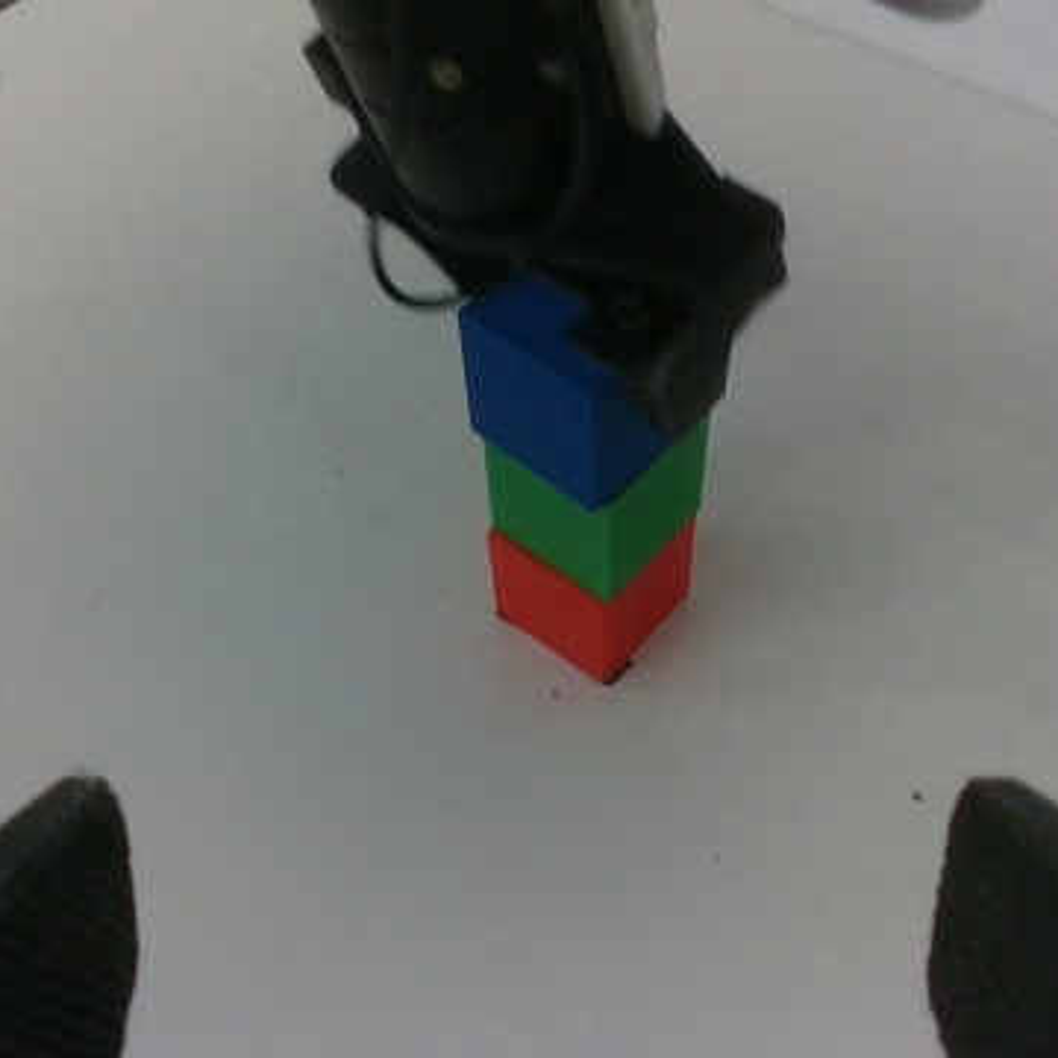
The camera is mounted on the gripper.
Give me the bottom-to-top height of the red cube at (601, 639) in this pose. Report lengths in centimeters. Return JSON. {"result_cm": 4.8}
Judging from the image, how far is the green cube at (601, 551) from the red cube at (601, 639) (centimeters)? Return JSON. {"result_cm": 5.0}
